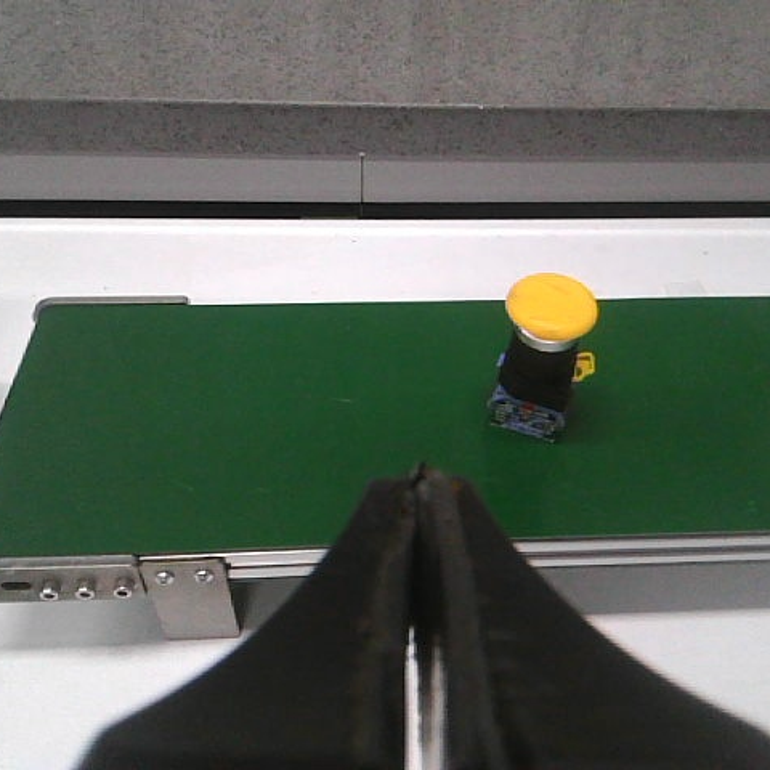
the yellow button width, estimated ... 4 cm
